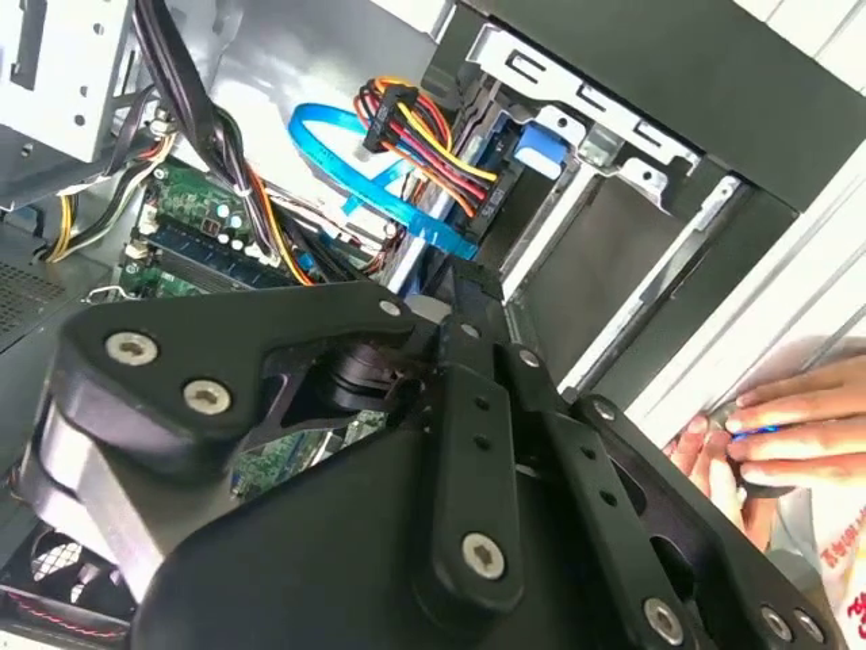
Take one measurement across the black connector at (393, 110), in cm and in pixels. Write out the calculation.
True size ≈ 2.5 cm
Edges: (375, 152), (405, 86)
Apparent size = √((405 − 375)² + (152 − 86)²) = 72 px
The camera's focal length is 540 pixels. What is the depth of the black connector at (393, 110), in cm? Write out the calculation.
Depth = focal length × true size / apparent size = 540 × 2.5 / 72 = 18.8 cm
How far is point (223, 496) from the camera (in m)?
0.07
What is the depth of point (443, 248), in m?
0.20
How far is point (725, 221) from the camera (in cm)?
17.9
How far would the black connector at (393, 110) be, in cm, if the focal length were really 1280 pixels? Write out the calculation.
Depth = focal length × true size / apparent size = 1280 × 2.5 / 72 = 44.4 cm
